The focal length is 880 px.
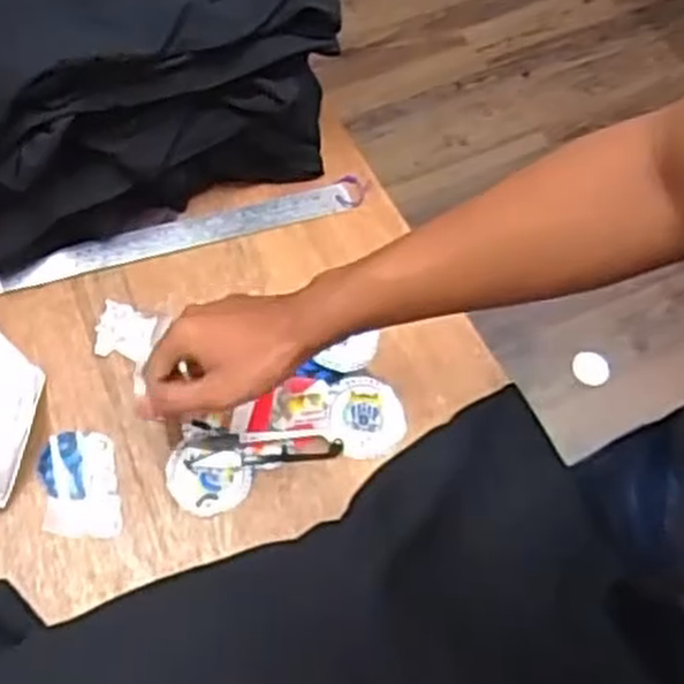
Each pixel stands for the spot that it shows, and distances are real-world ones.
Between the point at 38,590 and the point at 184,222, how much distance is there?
32.9 cm

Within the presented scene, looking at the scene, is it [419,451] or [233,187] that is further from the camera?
[233,187]

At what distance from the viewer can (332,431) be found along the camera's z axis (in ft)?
2.38

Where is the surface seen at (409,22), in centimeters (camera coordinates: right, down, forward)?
(14.6, -71.6, 195.0)

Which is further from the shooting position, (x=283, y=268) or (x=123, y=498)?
(x=283, y=268)

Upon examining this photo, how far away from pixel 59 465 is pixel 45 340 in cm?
10.9

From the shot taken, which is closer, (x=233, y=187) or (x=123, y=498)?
(x=123, y=498)

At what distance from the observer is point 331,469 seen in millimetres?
715

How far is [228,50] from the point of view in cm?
67.3

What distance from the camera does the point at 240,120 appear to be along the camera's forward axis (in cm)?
72.1

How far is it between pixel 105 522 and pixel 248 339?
19.9 cm

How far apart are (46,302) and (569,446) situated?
1.09 meters

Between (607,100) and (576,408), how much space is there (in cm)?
71.7

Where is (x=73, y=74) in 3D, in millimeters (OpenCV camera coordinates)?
(-196, -197, 605)

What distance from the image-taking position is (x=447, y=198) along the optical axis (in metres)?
1.80

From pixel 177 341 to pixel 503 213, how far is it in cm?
23.5

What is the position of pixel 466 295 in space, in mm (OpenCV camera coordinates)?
(71, -31, 548)

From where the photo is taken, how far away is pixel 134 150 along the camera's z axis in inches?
26.99

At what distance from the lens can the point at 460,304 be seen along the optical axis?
556 mm

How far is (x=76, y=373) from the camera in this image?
2.355 feet

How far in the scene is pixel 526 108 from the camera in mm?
1921
